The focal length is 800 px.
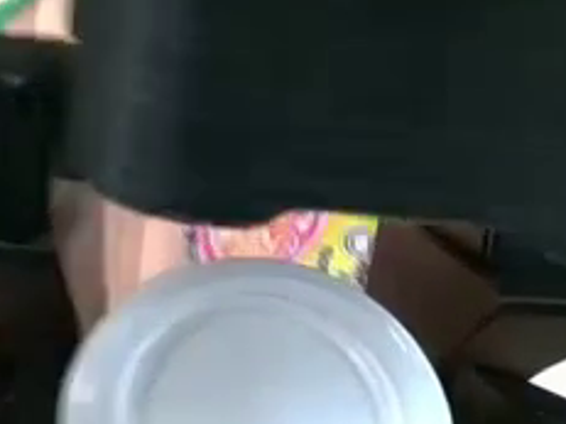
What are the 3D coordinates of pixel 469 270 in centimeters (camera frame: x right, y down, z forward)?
(2.5, 0.8, 11.2)

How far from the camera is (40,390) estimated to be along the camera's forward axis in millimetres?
113

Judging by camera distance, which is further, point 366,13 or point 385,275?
point 385,275

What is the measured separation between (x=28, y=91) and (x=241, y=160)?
0.187 feet

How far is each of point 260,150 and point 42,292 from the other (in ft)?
0.20

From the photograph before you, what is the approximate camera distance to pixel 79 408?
87 millimetres

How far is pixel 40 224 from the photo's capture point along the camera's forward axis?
0.10m

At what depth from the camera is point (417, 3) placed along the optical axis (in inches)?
1.90

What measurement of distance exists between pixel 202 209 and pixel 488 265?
6.9cm

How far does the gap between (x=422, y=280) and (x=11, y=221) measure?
64 mm

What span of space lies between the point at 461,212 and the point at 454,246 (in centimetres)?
6.9

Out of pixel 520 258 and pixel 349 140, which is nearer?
pixel 349 140

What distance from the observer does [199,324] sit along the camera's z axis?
0.09 m

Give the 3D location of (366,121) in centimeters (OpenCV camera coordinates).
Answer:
(0.5, -0.6, 5.2)

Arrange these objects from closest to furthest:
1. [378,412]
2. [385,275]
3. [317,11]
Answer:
[317,11] < [378,412] < [385,275]

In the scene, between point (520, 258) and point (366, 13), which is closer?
point (366, 13)

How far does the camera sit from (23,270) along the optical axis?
10.0 centimetres

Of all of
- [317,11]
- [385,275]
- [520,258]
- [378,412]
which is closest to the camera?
[317,11]

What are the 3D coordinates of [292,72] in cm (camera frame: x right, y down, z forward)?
(0.0, -0.8, 5.0)

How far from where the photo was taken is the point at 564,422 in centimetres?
8.6

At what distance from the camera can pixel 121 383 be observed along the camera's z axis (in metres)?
0.09

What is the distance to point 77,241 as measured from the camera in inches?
4.40
